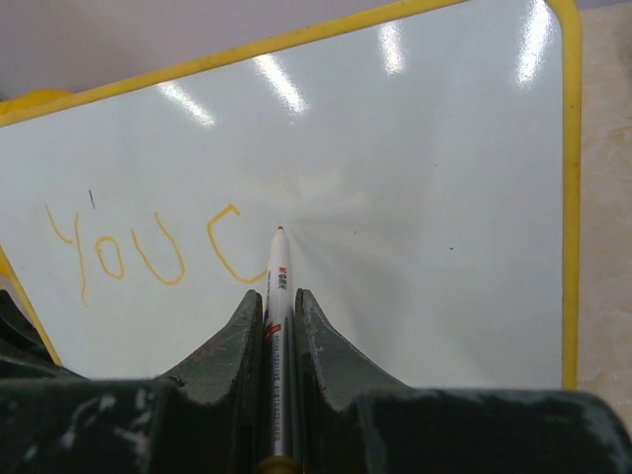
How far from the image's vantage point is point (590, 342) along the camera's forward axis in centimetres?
32.1

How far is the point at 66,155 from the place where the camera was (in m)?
0.23

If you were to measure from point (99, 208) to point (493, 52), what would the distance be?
0.22m

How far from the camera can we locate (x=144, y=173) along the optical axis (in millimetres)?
226

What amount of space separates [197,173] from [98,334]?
6.18 inches

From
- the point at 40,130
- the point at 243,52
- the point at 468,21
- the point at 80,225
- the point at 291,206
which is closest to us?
the point at 468,21

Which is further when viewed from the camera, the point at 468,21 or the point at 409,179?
the point at 409,179

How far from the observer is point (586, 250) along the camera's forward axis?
13.90 inches

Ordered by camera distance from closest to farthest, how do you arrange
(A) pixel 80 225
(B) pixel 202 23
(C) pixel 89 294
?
1. (A) pixel 80 225
2. (C) pixel 89 294
3. (B) pixel 202 23

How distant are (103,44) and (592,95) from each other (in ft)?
2.08

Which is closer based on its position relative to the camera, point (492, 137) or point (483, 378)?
point (492, 137)

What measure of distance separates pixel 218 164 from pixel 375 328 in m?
0.12

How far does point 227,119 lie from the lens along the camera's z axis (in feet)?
0.66

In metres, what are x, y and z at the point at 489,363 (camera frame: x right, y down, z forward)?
(0.086, 0.063, 0.216)

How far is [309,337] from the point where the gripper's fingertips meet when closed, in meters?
0.05

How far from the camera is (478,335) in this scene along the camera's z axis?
0.21m

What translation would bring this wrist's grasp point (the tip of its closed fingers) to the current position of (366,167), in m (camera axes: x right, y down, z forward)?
(0.034, -0.053, 0.045)

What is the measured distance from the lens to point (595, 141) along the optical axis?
39.4 cm

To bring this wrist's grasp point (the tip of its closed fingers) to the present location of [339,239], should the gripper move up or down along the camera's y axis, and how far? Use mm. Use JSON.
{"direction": "up", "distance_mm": 20}

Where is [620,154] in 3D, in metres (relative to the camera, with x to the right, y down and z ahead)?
(0.265, -0.072, 0.383)

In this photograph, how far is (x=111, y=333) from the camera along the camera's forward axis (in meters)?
0.29

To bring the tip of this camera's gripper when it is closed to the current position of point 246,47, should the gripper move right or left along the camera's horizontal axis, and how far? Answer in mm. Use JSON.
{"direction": "left", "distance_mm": 19}

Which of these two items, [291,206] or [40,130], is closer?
[291,206]

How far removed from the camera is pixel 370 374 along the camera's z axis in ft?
0.26

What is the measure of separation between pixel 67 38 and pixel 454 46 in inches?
25.91

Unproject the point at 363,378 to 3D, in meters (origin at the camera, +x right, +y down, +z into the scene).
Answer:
(0.009, 0.026, 0.077)

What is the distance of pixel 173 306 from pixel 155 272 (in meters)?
0.03
